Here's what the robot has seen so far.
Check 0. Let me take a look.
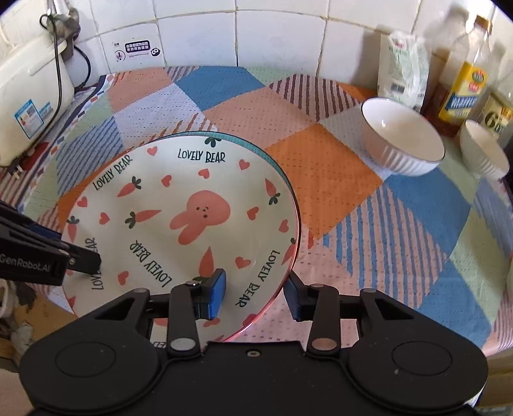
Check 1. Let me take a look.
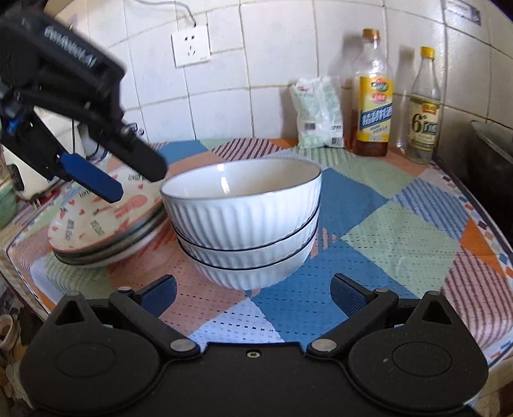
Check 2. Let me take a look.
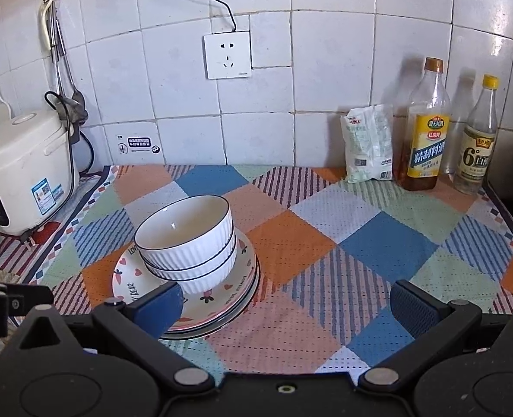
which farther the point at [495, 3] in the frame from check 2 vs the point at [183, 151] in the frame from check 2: The point at [183, 151] in the frame from check 2
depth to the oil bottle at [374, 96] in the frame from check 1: 0.358m
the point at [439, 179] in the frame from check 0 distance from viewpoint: 0.268m
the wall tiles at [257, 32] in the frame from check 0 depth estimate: 0.320m
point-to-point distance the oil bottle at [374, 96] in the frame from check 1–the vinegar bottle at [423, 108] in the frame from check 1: 0.108m
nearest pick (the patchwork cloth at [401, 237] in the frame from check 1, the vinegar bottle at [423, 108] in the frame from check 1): The patchwork cloth
